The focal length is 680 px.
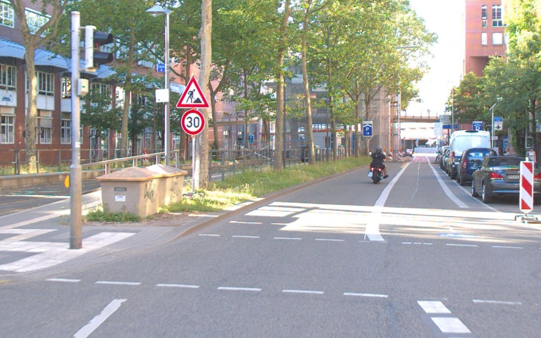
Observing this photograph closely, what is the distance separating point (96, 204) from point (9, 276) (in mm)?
7812

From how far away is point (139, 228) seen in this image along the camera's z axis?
1214 centimetres

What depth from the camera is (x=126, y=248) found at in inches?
400

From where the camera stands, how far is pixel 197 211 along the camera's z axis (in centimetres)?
1491

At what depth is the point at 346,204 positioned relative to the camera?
1875 centimetres

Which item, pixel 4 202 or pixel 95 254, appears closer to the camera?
pixel 95 254

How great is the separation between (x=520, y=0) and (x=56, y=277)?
5774cm

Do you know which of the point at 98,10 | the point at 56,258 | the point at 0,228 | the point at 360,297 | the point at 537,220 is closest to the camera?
the point at 360,297

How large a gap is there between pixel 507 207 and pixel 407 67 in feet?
191

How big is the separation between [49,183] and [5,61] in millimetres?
28654

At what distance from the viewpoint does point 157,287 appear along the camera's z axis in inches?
300

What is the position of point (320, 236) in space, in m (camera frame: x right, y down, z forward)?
(0.86, 1.11, 11.75)

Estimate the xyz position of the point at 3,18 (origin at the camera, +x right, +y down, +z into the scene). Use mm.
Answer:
(-20497, -11054, 53537)

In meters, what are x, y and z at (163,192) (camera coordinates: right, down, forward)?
(-2.26, 0.47, 14.70)

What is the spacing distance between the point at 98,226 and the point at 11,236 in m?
1.58

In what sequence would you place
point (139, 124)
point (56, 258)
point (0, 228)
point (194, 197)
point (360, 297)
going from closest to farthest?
point (360, 297) < point (56, 258) < point (0, 228) < point (194, 197) < point (139, 124)

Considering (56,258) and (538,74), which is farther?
(538,74)

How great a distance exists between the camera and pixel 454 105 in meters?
75.6

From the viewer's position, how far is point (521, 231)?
1298 cm

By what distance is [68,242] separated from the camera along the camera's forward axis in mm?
10840

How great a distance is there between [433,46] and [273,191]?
48.9 meters

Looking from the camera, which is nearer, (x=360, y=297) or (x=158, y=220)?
(x=360, y=297)

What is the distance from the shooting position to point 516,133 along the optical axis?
55595mm
